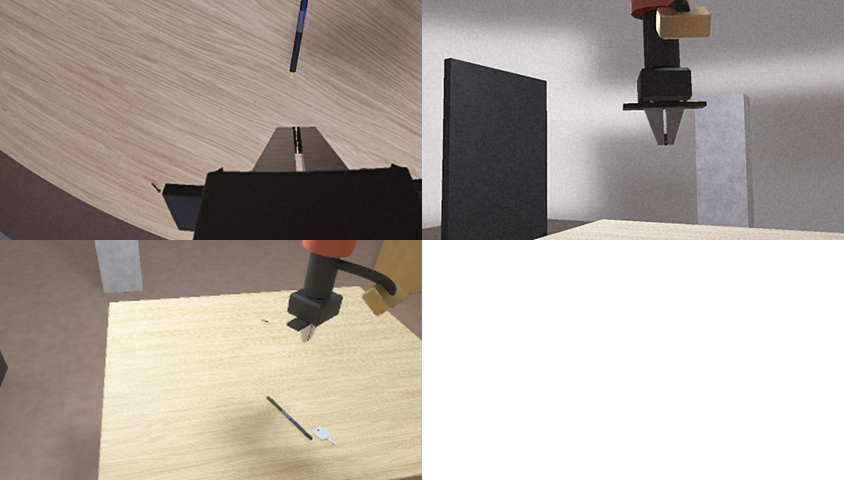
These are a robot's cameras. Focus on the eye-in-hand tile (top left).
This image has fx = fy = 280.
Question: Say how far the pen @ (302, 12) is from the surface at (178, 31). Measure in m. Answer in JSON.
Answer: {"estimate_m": 0.134}

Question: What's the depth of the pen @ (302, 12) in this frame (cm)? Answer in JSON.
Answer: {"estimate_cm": 25.2}

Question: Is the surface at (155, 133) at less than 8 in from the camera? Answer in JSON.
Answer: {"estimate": false}

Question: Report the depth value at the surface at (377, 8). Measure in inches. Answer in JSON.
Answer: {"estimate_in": 9.2}

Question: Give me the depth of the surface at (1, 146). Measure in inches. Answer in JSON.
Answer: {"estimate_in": 21.0}

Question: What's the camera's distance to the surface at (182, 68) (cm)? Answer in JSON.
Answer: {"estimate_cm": 32.6}

